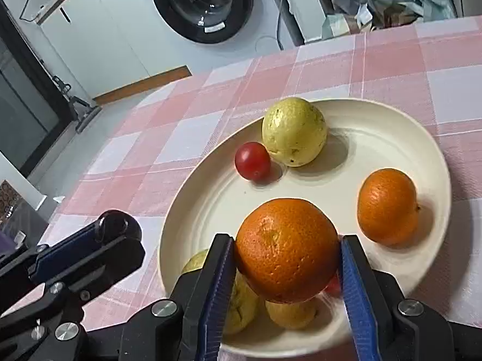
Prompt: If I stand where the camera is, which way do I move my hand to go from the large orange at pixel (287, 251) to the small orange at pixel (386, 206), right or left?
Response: right

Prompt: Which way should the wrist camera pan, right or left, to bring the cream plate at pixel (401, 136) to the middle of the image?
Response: right

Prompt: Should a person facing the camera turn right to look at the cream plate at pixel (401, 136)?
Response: no

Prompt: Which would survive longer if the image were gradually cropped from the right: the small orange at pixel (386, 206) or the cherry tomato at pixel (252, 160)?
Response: the cherry tomato

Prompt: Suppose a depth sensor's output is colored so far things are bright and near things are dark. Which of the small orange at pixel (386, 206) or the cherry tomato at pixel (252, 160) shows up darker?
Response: the small orange

